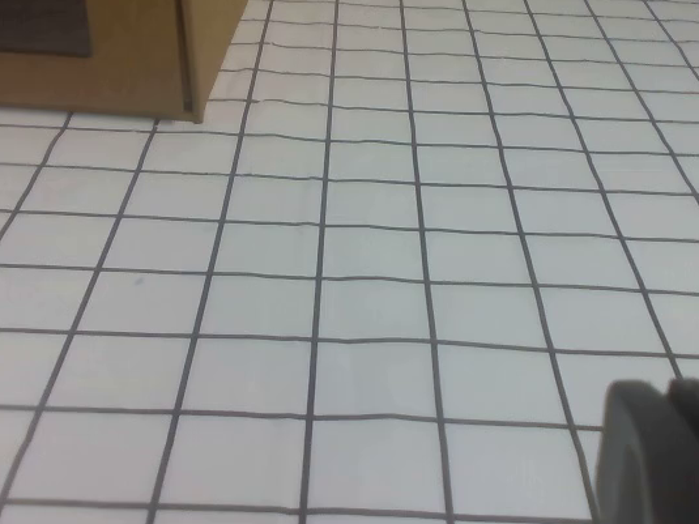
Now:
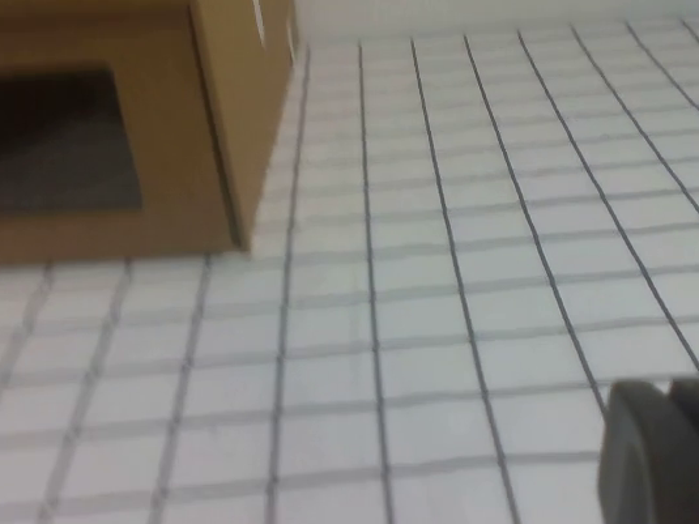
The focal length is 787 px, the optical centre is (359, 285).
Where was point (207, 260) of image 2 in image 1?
[155, 125]
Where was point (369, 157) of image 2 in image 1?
[338, 47]
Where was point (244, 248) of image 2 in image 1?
[197, 119]
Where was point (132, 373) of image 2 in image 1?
[61, 225]
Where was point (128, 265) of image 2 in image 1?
[70, 117]
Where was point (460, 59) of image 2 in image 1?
out of view
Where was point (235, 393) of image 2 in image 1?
[168, 261]
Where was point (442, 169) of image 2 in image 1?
[411, 72]
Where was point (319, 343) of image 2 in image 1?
[262, 224]
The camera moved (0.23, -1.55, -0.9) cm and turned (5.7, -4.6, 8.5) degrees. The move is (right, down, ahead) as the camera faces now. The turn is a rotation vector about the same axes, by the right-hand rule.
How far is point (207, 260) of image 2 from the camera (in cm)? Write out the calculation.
In image 1: (155, 125)
Lens distortion: small
Without the rotation = (155, 125) rotated by (-5.7, 4.6, -8.5) degrees = (208, 233)
Parallax in y = 233 − 260 = -27 px
Pixels from centre = 233 − 285 = -52 px
Depth = (focal length × move down − pixels from centre × move ahead) ÷ parallax = (787 × (-1.55) − (-52) × (-0.9)) ÷ (-27) = (-1219.85 − 46.8) ÷ (-27) = -1266.65 ÷ (-27) = 46.9 cm
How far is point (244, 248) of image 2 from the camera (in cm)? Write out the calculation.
In image 1: (197, 119)
Lens distortion: small
Without the rotation = (197, 119) rotated by (-5.7, 4.6, -8.5) degrees = (247, 221)
Parallax in y = 221 − 248 = -27 px
Pixels from centre = 221 − 285 = -64 px
Depth = (focal length × move down − pixels from centre × move ahead) ÷ parallax = (787 × (-1.55) − (-64) × (-0.9)) ÷ (-27) = (-1219.85 − 57.6) ÷ (-27) = -1277.45 ÷ (-27) = 47.3 cm
